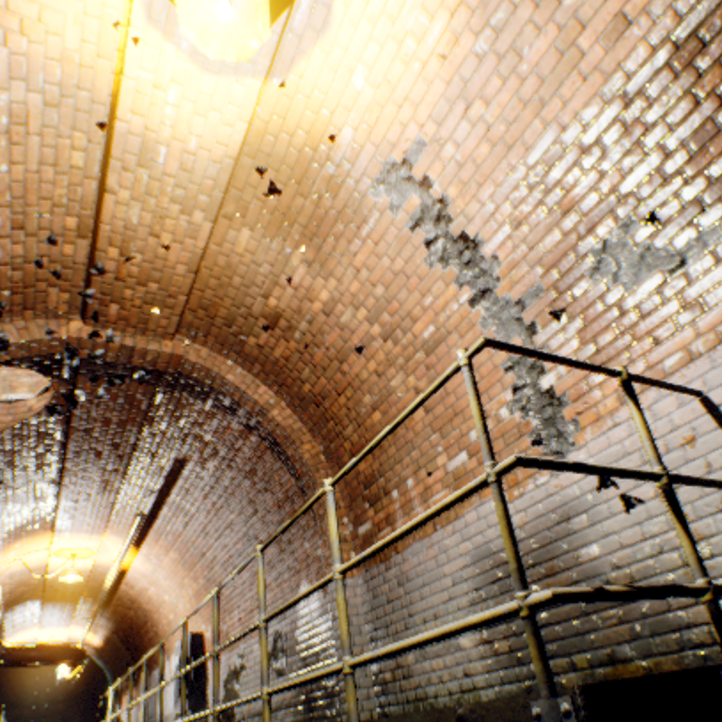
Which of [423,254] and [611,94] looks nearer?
[611,94]

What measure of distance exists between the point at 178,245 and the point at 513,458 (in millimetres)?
3934

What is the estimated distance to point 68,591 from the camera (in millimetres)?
13284

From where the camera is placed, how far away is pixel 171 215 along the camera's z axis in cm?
474

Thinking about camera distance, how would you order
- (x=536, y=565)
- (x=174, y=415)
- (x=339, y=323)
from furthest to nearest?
(x=174, y=415) > (x=339, y=323) > (x=536, y=565)

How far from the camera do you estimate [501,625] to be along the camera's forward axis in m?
3.67

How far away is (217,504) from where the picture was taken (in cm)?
836

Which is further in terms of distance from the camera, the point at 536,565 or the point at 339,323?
the point at 339,323

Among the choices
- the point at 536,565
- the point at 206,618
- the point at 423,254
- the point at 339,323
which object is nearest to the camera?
the point at 536,565

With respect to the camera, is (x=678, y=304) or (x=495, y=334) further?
(x=495, y=334)

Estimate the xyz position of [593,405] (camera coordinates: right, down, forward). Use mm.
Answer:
(1393, 282, 3341)

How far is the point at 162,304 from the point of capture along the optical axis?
5.55 meters

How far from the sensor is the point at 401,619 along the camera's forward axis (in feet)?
15.4

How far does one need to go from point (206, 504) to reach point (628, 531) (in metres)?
6.90

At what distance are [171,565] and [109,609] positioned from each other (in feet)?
18.6

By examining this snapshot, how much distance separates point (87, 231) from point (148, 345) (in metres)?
1.33

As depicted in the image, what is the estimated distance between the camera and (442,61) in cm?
372

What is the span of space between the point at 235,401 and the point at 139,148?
316 cm

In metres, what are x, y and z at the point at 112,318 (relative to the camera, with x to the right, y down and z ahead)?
(-2.38, -0.37, 5.63)

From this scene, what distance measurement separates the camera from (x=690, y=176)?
2.99 m

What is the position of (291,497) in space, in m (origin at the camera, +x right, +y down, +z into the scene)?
(-0.84, 1.71, 6.84)

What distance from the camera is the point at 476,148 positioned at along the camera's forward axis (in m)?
3.87

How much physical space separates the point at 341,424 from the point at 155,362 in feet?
6.78
